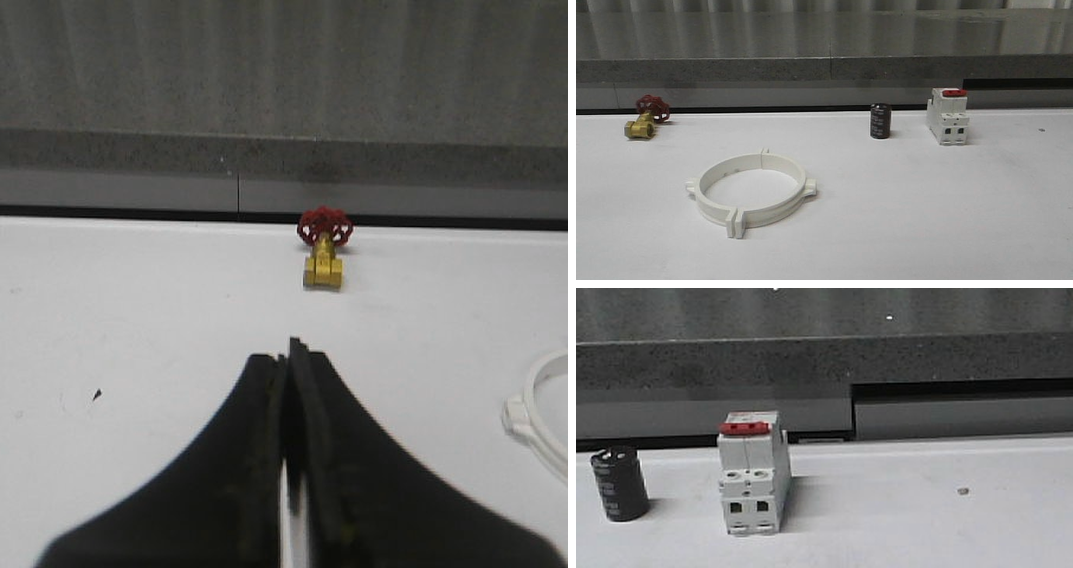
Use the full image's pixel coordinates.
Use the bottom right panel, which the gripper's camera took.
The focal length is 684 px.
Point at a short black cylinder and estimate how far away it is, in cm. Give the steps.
Position in the image: (622, 483)
Endpoints: (610, 446), (631, 520)
Apparent size = √((631 − 610)² + (520 − 446)²) = 77 px
Physical size ≈ 5.3 cm
Depth = focal length × physical size / apparent size = 684 × 5.3 / 77 = 47.1 cm
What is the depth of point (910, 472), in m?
0.536
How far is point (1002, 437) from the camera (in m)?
0.585
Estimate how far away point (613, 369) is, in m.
0.536
